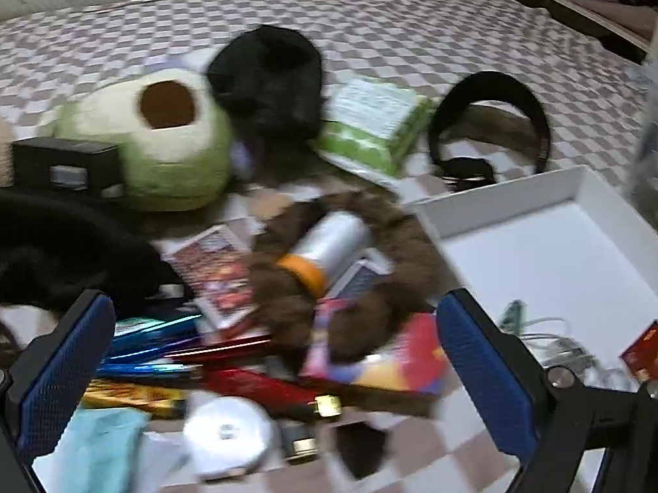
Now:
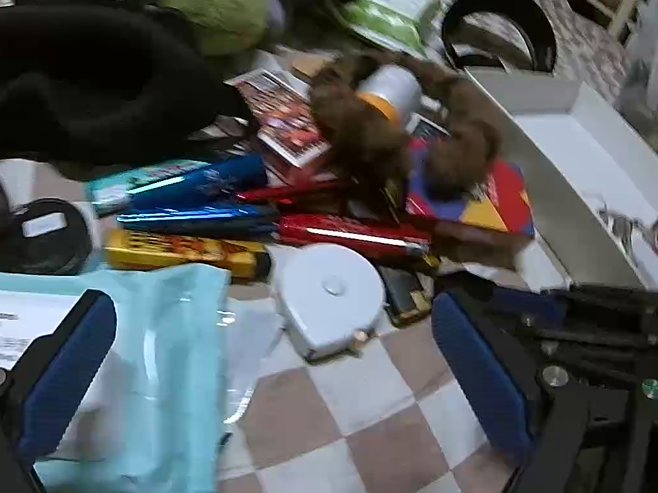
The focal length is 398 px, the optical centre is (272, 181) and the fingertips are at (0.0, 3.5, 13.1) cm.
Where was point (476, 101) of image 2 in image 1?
[413, 248]
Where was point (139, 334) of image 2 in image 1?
[77, 450]
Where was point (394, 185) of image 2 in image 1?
[301, 348]
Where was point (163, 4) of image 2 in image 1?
[125, 180]
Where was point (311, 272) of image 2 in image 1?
[212, 420]
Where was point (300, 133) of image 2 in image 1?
[233, 296]
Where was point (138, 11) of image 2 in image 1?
[93, 203]
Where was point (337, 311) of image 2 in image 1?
[224, 451]
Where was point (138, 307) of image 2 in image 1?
[79, 432]
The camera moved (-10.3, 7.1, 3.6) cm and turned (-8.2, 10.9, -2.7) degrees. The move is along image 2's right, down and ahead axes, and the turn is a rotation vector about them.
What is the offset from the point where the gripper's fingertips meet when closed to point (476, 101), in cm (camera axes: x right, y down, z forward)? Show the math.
Match in image 1: (413, 248)
Lens distortion: too large to triangulate
Depth by eye ≈ 26.3 cm
Right of the camera ≈ 15.2 cm
Down from the camera ≈ -5.9 cm
From the fingertips = (right, down, depth) − fingertips = (15.2, -5.9, 26.3) − (0.0, 3.5, 13.1) = (15.2, -9.4, 13.2) cm
Between the fingers? no
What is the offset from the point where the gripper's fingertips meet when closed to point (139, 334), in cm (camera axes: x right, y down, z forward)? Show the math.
Match in image 1: (77, 450)
Lens distortion: too large to triangulate
Depth by eye ≈ 13.0 cm
Right of the camera ≈ -4.8 cm
Down from the camera ≈ 5.5 cm
From the fingertips = (right, down, depth) − fingertips = (-4.8, 5.5, 13.0) − (0.0, 3.5, 13.1) = (-4.8, 2.0, -0.1) cm
Between the fingers? no
